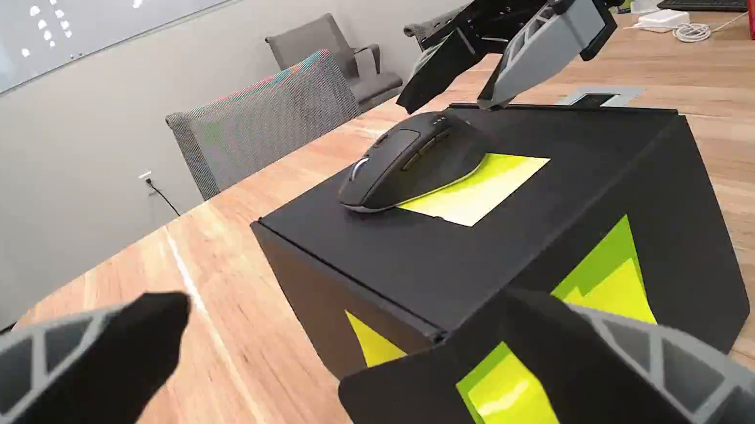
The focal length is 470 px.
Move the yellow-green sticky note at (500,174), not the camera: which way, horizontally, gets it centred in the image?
left
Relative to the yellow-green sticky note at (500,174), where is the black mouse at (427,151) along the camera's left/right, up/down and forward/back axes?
4.2 cm to the left; 1.5 cm up; 1.8 cm forward
